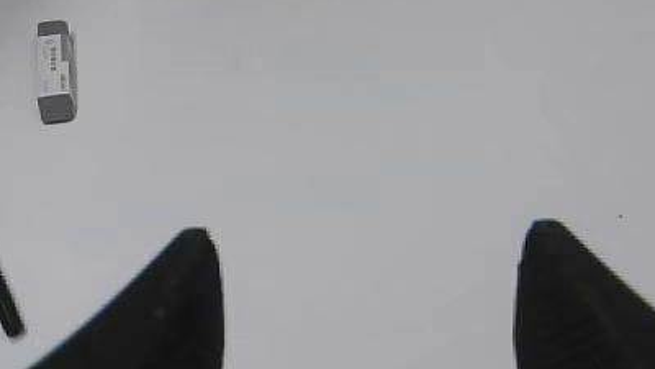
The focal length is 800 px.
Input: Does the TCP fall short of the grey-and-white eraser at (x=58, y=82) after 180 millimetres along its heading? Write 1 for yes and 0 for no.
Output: 1
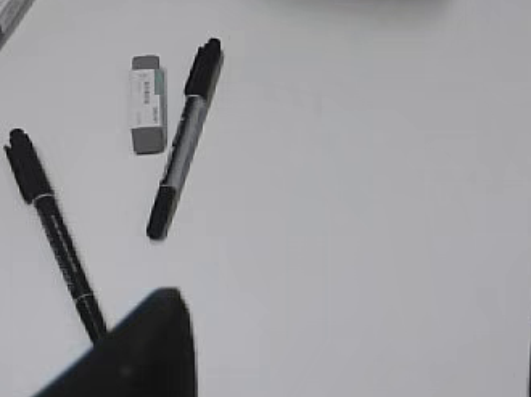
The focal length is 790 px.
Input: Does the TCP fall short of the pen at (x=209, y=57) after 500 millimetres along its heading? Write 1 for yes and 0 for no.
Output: 0
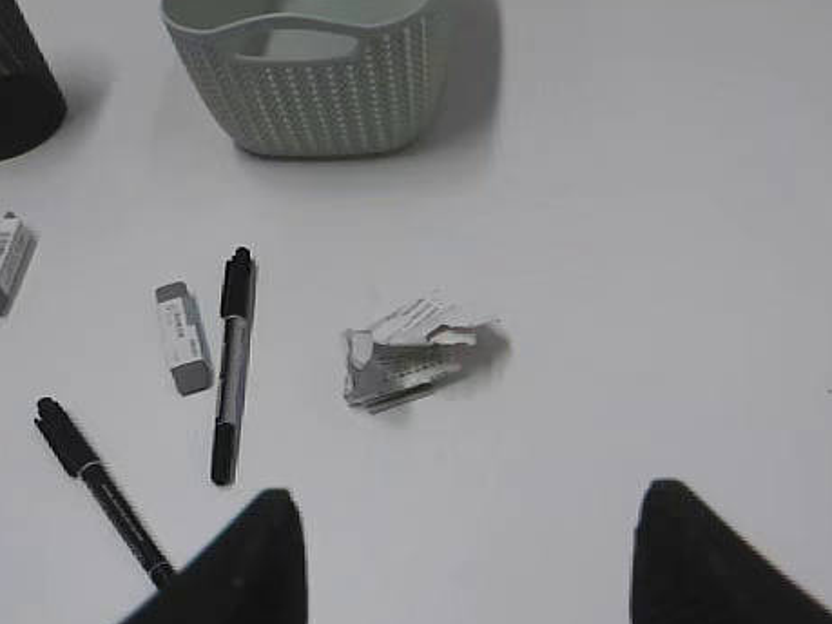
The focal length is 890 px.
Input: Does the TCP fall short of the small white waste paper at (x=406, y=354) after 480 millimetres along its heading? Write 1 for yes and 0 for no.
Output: 0
